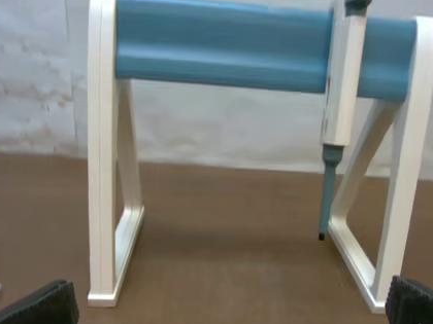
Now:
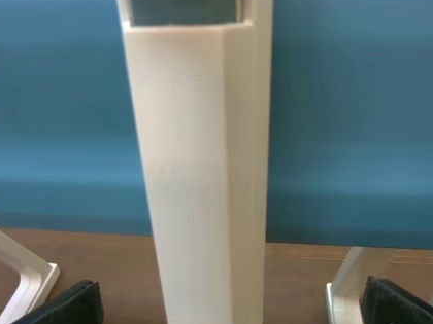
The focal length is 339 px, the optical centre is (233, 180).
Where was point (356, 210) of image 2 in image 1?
[381, 83]
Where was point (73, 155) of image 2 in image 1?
[291, 60]
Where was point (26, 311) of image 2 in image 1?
[130, 226]
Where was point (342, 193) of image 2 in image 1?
[378, 77]
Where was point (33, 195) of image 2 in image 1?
[272, 74]
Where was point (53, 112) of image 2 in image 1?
[288, 44]
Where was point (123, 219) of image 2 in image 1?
[304, 84]
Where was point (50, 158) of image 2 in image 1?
[282, 61]
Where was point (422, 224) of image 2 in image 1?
[400, 87]
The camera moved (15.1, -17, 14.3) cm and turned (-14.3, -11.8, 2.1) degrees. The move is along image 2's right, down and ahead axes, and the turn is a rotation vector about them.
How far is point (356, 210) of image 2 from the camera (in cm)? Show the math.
In image 1: (381, 83)
Lens distortion: small
With the camera's turn undone = (381, 83) rotated by (14.3, 11.8, -2.1) degrees = (494, -48)
Parallax in y = -48 - 210 = -258 px
Pixels from centre = -48 - 180 = -228 px
Depth = (focal length * move down - pixels from centre * move ahead) / parallax = (339 * (-17) - (-228) * 14.3) / (-258) = (-5763 - (-3260.4)) / (-258) = -2502.6 / (-258) = 9.7 cm
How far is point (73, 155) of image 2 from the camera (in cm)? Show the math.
In image 1: (291, 60)
Lens distortion: small
With the camera's turn undone = (291, 60) rotated by (14.3, 11.8, -2.1) degrees = (374, -63)
Parallax in x = 374 - 73 = 301 px
Pixels from centre = 374 - 233 = 141 px
Depth = (focal length * move right - pixels from centre * move ahead) / parallax = (339 * 15.1 - 141 * 14.3) / 301 = (5118.9 - 2016.3) / 301 = 3102.6 / 301 = 10.3 cm
